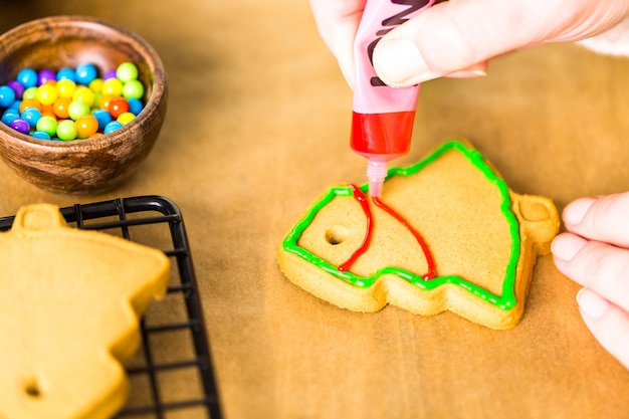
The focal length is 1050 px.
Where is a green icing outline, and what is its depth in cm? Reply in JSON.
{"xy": [405, 274], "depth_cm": 33.2}
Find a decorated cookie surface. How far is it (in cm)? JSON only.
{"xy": [424, 241], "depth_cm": 34.3}
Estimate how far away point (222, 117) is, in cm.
40.4
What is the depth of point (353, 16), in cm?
35.0
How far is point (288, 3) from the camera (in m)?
0.46
